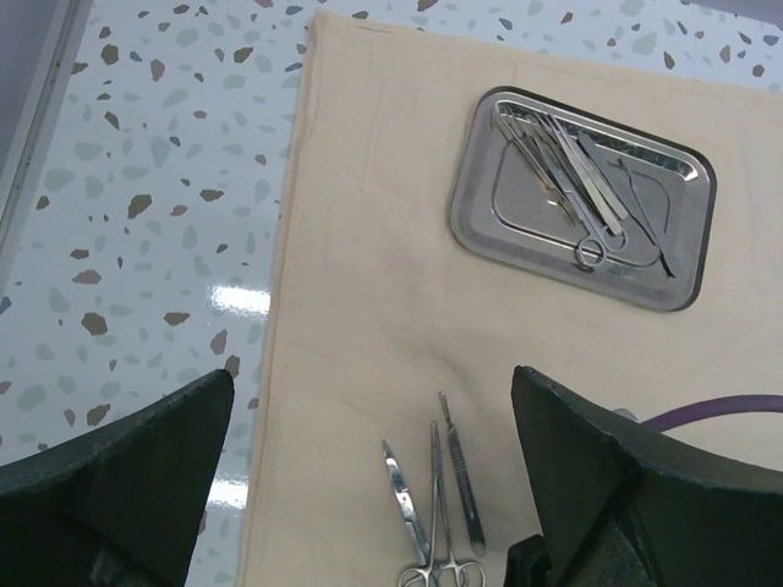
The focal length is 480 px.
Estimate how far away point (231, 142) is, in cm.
41.1
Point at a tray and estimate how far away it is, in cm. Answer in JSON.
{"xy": [512, 220], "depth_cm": 43.2}
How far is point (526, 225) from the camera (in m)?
0.43
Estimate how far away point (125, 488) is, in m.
0.09
